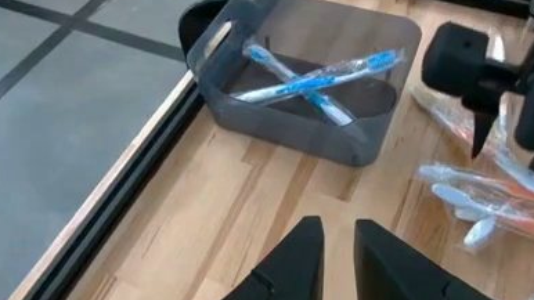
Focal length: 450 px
From this vantage point, how far off is the black frame rail seen at 122,192? Report lengths in cm.
~41.2cm
does point 93,208 exceed 22cm in distance from the camera
Yes
Given point 86,172 and point 280,259, return the one closer to the camera.
Point 280,259
What's the as-the-crow-flies distance from point 280,259 to the black frame rail seen at 122,192? Report lengths in cm.
~35.6cm
Give me the depth of point 46,102. Report lengths in cm.
~175.9cm
